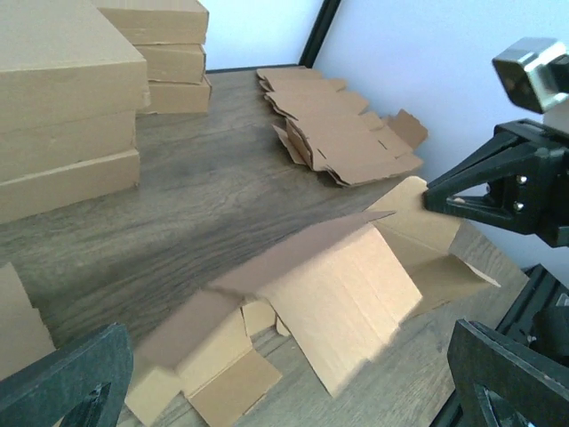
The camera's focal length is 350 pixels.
Q1. Need the farther of point (86, 245) and point (112, 339) from the camera.
A1. point (86, 245)

Q2. Point (316, 405) is how far from the camera?
A2. 15.0 inches

Q3. Which of point (191, 158) and point (540, 351) is the camera farther from?
A3. point (191, 158)

Q4. Estimate depth: point (137, 193).
A4. 18.7 inches

